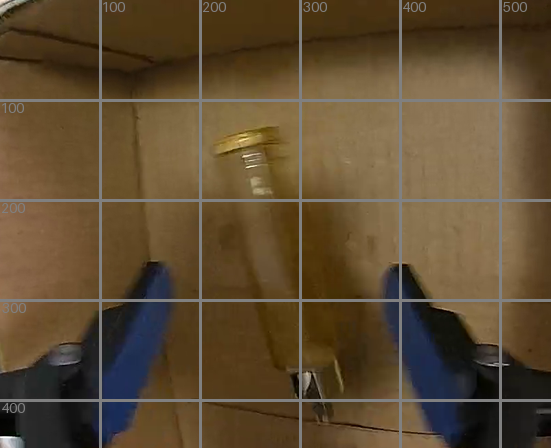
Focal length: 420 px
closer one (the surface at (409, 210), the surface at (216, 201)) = surface at (409, 210)
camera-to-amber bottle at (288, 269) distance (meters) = 0.193
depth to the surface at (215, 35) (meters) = 0.170
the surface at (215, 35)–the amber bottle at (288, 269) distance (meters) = 0.109
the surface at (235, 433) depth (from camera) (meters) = 0.253
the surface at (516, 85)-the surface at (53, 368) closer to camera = surface at (53, 368)
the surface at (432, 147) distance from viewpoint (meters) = 0.173
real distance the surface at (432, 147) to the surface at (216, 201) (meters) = 0.111
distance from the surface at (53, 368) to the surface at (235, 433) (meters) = 0.211
